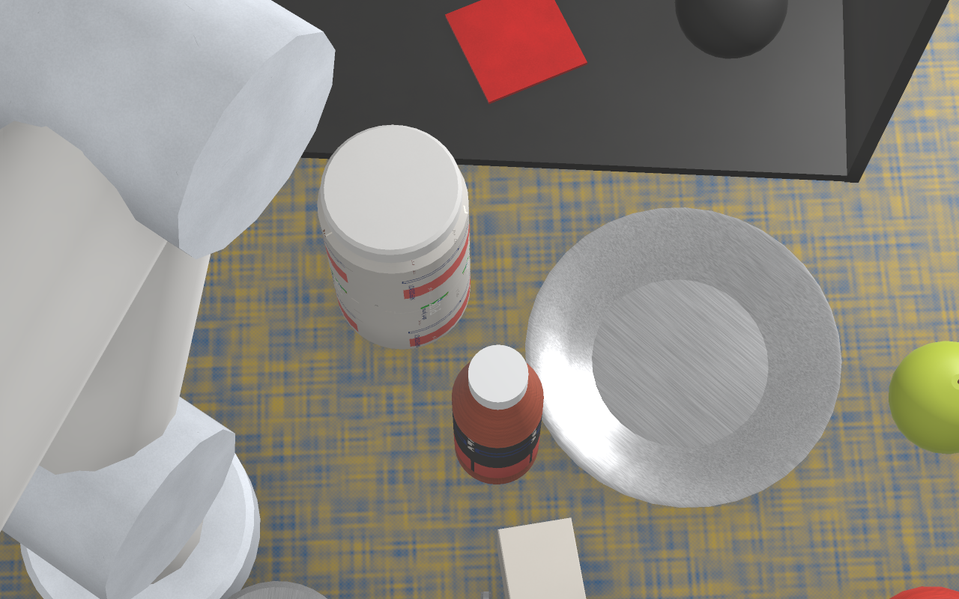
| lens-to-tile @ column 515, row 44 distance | 106.4 centimetres. |
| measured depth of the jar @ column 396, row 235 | 87.4 centimetres. |
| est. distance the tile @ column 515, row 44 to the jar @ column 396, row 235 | 23.6 centimetres. |
